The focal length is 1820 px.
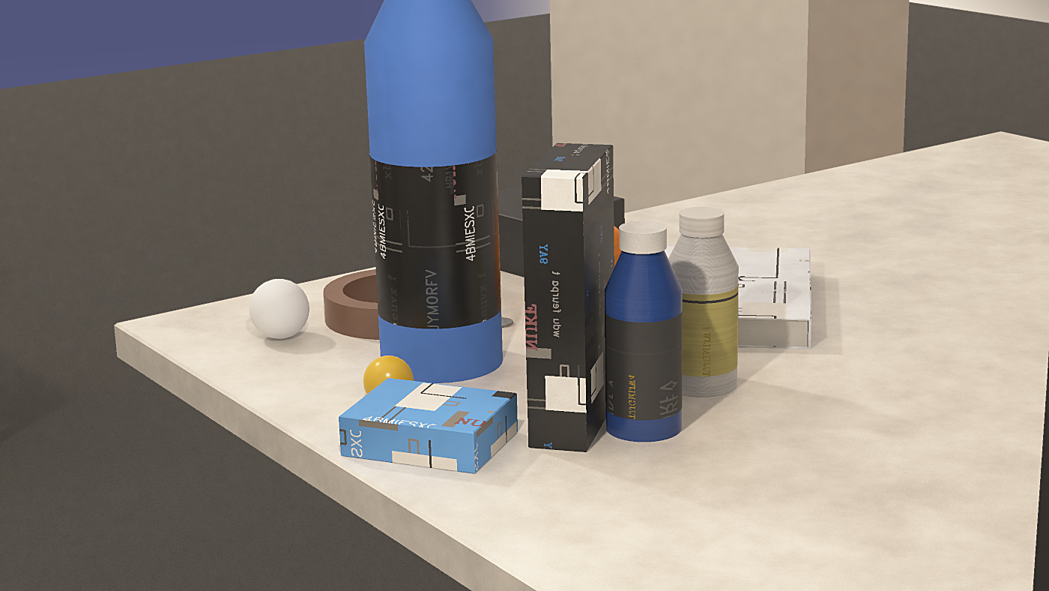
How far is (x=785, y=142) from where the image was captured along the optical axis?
2954 millimetres

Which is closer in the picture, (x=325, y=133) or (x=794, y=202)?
(x=794, y=202)

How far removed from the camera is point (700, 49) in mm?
3083

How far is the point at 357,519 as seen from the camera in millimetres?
2610

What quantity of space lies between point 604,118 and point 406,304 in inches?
83.56

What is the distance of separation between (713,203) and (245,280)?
84.56 inches

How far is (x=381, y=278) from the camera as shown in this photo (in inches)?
50.14

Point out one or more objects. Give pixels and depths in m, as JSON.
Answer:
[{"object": "box", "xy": [428, 425], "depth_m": 1.123}]

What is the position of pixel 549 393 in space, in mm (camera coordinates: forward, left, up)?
(1141, -16, -61)

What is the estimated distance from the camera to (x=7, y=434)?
2.953 m

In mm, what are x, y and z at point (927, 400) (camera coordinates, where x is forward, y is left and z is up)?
(1218, -269, -70)

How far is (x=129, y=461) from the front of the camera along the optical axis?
2.833 meters

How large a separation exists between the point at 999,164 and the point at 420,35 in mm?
829

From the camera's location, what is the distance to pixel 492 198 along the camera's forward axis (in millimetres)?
1260

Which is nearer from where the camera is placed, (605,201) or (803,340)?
(605,201)

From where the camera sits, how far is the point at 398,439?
1.132 m

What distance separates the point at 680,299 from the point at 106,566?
153.7 centimetres

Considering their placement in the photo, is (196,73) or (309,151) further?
(196,73)
